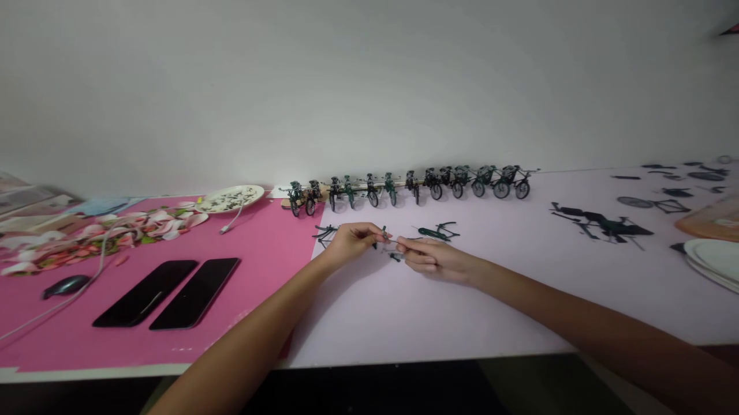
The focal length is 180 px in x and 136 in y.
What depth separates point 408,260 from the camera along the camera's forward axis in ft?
1.021

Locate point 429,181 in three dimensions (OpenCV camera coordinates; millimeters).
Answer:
(209, -123, 621)

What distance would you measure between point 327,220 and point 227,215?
35.3 centimetres

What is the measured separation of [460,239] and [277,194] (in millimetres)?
637

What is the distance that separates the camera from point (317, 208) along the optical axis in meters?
0.579

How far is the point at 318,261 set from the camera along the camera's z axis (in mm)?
301

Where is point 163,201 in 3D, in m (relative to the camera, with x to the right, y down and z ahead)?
(-0.822, -0.038, 0.727)

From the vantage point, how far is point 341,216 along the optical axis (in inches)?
20.95

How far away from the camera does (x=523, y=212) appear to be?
0.508m

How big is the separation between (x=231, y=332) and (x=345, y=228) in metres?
0.235

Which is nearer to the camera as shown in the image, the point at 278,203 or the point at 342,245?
the point at 342,245

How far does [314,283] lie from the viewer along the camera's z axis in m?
0.284

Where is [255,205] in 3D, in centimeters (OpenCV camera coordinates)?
(-38.6, -1.1, 62.3)

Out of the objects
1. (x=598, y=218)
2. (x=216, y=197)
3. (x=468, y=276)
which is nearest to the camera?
(x=468, y=276)

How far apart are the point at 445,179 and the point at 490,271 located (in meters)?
0.452

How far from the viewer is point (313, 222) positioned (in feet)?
1.773

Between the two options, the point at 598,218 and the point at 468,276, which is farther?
the point at 598,218

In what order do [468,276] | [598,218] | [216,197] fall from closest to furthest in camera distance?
1. [468,276]
2. [598,218]
3. [216,197]

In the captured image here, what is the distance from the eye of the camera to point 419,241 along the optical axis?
1.071 feet

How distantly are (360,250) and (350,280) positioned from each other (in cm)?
9.5

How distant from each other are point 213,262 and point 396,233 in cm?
53.5

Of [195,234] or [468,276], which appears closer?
[468,276]

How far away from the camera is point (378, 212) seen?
1.762 ft
